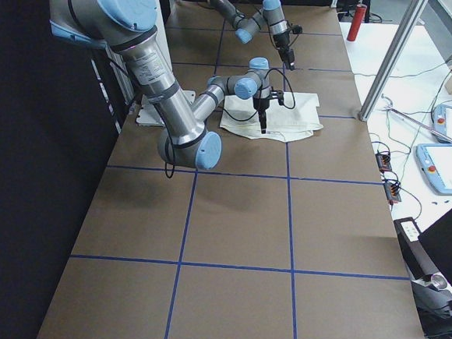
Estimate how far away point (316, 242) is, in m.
1.062
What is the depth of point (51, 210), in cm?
98.0
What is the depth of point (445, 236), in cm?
90.3
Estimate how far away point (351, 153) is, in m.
1.313
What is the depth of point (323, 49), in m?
1.808
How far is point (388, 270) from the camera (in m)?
1.003
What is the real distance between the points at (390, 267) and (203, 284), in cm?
65.5
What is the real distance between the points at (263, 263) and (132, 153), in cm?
76.4
